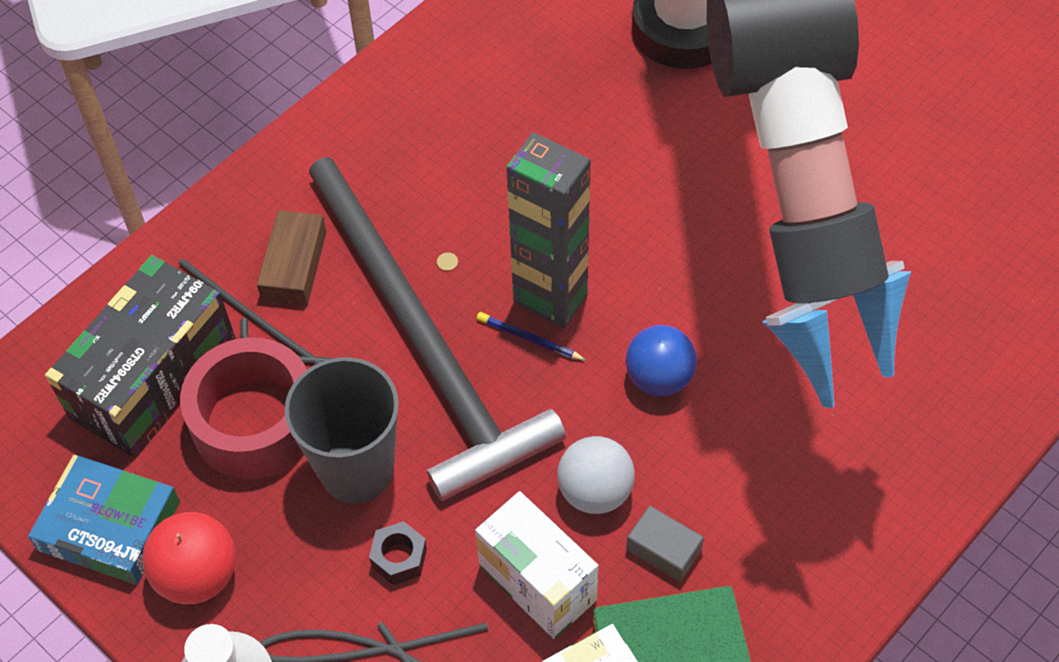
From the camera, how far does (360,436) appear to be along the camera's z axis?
128.3cm

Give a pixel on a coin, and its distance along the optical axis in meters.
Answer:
(447, 261), 1.374 meters

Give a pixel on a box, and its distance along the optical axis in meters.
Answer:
(139, 355), 1.249 meters

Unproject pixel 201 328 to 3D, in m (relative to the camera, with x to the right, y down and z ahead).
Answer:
(-0.260, -0.002, 1.279)

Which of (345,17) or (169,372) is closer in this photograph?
(169,372)

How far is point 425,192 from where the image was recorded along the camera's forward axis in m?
1.415

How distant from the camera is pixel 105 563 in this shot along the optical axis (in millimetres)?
1208

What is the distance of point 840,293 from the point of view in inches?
40.83

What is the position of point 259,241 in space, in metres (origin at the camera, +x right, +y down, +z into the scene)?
(-0.233, -0.078, 1.392)

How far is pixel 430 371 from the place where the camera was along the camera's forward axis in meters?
1.301

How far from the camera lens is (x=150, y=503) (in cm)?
123.2

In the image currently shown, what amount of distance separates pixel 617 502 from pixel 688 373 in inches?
4.89

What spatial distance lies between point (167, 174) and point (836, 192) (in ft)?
5.403

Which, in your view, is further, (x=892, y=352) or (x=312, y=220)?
(x=312, y=220)

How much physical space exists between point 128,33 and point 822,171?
1.252 m

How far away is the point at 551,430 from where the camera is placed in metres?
1.262

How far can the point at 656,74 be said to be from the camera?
148.0 centimetres

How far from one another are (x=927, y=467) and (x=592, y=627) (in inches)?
11.67
